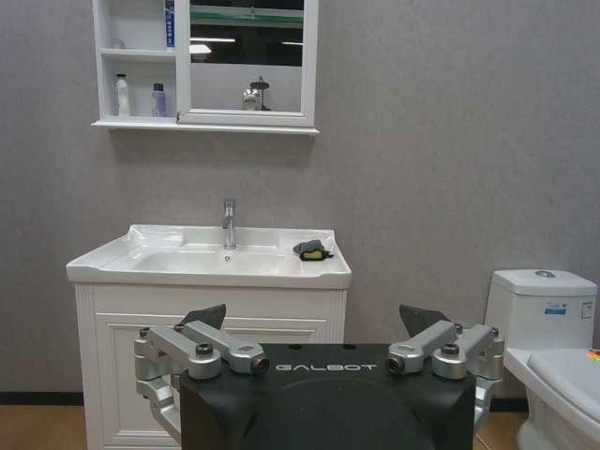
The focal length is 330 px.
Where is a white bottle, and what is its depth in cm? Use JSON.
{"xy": [122, 86], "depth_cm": 112.3}
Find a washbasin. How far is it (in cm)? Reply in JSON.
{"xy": [155, 253], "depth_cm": 114.5}
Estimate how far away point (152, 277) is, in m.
0.867
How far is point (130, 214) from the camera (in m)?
1.258
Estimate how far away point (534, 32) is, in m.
1.183
